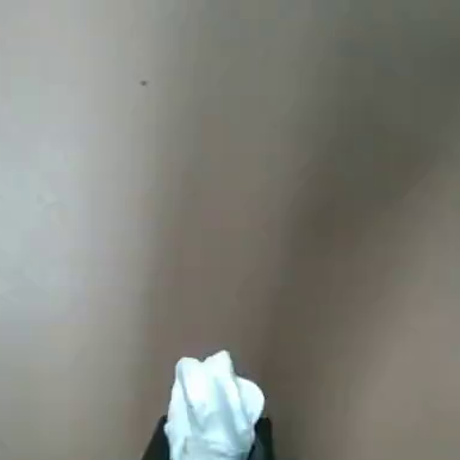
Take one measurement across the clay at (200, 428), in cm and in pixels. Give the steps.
Actual span ≈ 2.7 cm
Endpoints: (167, 422), (254, 438)
Span in pixels = √((254 − 167)² + (438 − 422)²) = 88 px
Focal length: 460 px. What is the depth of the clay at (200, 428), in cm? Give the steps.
Depth = focal length × actual span ÷ span in pixels = 460 × 2.7 ÷ 88 = 14.1 cm
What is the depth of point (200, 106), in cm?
27.6
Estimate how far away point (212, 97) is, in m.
0.275
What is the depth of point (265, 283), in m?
0.313
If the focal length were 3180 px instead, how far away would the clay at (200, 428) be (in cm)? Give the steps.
Depth = focal length × actual span ÷ span in pixels = 3180 × 2.7 ÷ 88 = 97.6 cm
